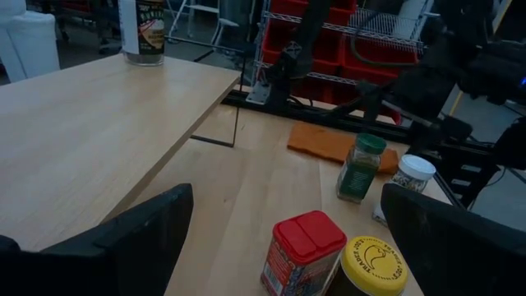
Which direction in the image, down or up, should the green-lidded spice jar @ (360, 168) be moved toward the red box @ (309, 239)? down
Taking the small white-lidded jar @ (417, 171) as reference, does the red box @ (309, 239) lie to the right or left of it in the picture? left
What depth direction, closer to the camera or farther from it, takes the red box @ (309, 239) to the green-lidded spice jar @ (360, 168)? farther
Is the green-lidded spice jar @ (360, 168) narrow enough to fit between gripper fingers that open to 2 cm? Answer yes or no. No
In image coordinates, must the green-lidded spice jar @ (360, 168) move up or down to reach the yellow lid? down
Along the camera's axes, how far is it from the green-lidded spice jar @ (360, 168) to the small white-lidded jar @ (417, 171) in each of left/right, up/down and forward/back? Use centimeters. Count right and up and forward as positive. [5.4, -0.1, -5.7]
